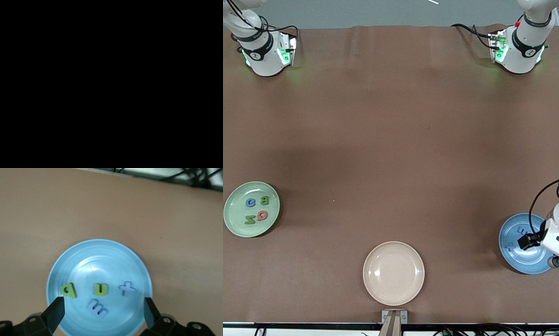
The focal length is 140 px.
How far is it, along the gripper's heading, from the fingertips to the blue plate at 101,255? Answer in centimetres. Around 11.7 cm forward.
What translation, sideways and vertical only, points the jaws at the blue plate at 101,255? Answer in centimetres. 1.3 cm left and 4.8 cm up should do it.
